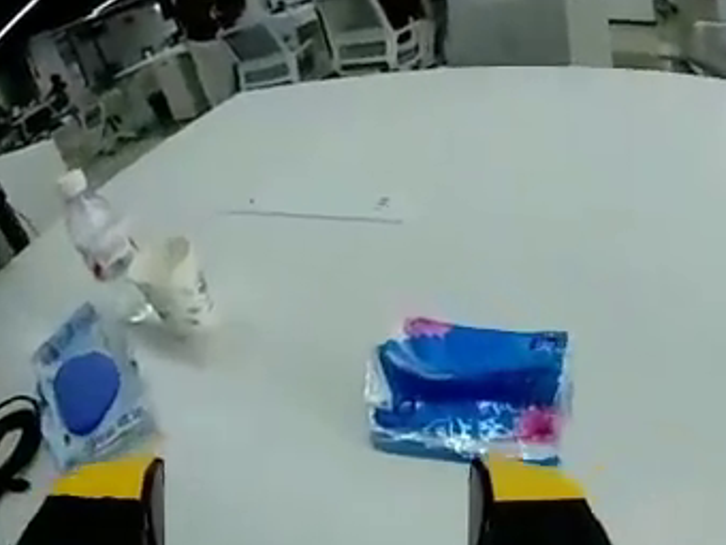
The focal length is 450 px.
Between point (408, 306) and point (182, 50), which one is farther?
point (182, 50)

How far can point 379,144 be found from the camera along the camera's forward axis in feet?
2.225

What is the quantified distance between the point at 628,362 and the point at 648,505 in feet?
0.371

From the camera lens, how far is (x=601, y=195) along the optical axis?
1.474 ft

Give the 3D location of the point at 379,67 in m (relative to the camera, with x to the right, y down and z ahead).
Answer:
(0.125, -1.258, 2.576)

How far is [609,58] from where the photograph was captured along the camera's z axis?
8.611ft

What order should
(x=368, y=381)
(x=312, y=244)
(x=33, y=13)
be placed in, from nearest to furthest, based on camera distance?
(x=368, y=381) → (x=312, y=244) → (x=33, y=13)

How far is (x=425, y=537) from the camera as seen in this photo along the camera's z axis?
0.758ft

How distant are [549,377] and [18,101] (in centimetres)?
603.5

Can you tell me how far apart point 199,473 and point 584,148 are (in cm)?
57.4

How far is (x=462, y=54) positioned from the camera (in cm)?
145.2

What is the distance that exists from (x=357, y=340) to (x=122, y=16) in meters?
5.924

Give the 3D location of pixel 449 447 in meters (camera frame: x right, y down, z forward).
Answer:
(0.058, 0.112, 0.271)

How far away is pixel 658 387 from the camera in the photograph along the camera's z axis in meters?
0.264

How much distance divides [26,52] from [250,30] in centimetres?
369.0

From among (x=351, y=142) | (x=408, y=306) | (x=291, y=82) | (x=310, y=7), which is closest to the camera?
(x=408, y=306)

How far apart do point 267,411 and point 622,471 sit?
259 millimetres

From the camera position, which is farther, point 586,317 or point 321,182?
point 321,182

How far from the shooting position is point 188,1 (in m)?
2.937

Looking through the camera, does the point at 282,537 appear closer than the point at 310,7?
Yes

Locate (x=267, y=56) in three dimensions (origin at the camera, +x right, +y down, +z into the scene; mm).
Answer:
(-614, -1470, 2764)

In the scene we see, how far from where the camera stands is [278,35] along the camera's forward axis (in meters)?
2.662

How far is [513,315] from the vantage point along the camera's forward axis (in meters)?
0.354
